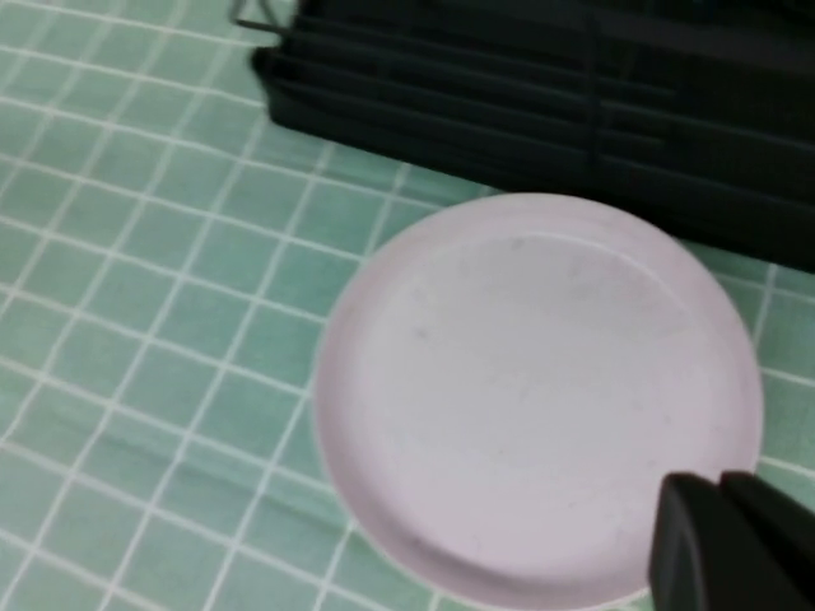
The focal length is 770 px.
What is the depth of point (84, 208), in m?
0.46
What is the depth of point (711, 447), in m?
0.33
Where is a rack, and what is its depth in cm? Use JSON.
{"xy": [510, 115], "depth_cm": 41.8}
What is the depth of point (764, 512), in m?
0.10
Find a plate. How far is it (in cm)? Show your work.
Position in the image: (535, 396)
Opposite edges: (388, 557), (673, 240)
Apparent size = √((673 - 388)² + (557 - 240)²) = 426 px
True size ≈ 19.3 cm
Distance from the camera = focal length × true size / apparent size = 770 × 19.3 / 426 = 34.9 cm
